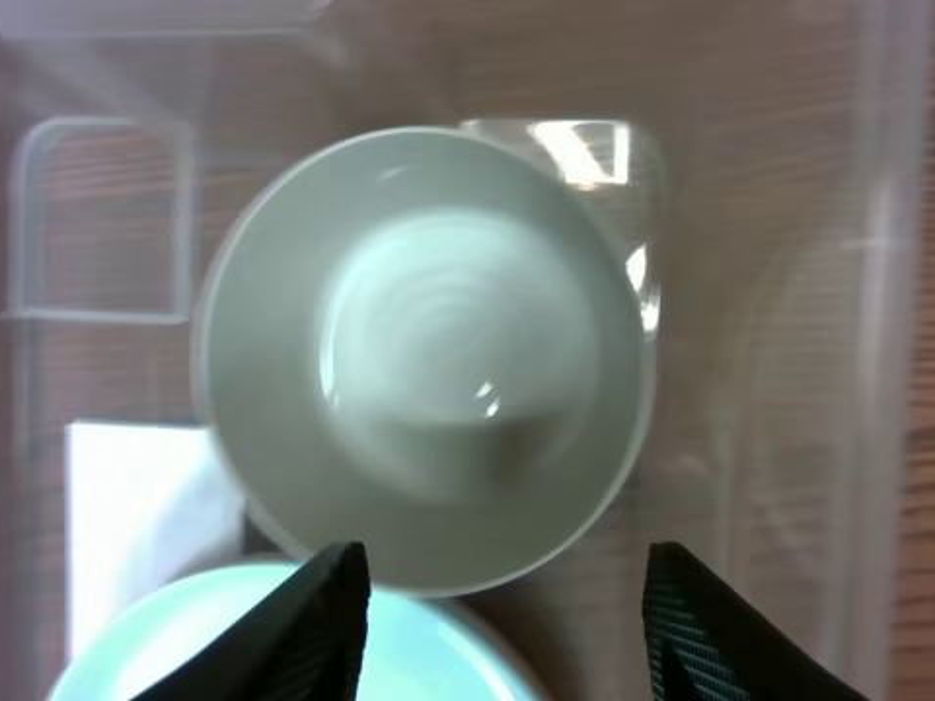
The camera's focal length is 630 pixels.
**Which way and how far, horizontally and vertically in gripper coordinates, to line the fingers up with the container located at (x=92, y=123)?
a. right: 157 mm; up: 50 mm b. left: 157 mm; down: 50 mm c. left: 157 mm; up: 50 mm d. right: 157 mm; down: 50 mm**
c. left: 157 mm; up: 50 mm

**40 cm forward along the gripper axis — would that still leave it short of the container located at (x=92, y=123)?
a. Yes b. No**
b. No

